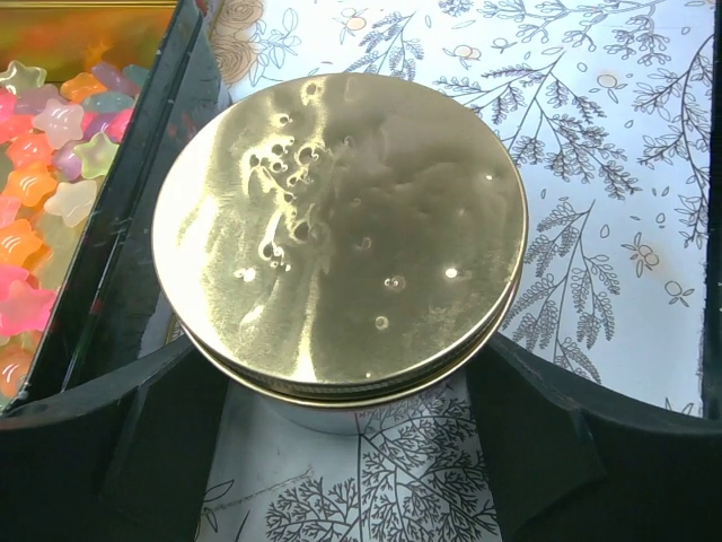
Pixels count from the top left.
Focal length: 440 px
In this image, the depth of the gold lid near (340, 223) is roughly 0.094 metres.
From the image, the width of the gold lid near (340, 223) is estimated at 0.079 metres.
